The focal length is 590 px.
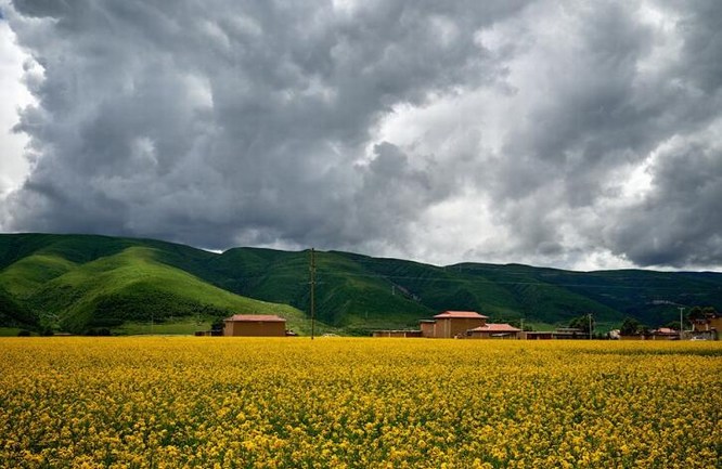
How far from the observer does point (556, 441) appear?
1616cm

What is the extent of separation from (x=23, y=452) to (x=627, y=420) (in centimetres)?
1630

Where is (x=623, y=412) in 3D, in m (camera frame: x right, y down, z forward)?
(8.89, 6.01, 20.02)

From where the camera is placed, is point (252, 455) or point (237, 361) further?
point (237, 361)

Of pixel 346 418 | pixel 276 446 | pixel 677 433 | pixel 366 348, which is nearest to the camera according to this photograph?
pixel 276 446

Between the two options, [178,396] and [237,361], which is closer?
[178,396]

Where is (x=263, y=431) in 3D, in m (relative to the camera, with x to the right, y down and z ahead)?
(-2.77, 5.63, 16.88)

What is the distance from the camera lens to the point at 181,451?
51.1 feet

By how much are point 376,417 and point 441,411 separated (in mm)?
2396

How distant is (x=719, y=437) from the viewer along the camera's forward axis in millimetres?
16094

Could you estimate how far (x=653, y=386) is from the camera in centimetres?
2622

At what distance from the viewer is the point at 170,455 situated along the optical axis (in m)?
13.4

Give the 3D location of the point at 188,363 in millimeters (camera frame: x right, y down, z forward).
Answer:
(-10174, 7591, 34812)

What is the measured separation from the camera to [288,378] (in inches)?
1022

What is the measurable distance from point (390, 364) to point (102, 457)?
71.6 ft

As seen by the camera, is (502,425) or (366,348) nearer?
(502,425)

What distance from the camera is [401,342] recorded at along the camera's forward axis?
61500 millimetres

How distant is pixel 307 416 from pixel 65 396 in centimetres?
984

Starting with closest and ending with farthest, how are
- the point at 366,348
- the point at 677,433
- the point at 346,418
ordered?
the point at 677,433
the point at 346,418
the point at 366,348

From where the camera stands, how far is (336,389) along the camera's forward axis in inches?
928

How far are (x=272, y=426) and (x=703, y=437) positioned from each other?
39.1 ft

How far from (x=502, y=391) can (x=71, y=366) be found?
22.8 m

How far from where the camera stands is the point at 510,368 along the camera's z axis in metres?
30.7
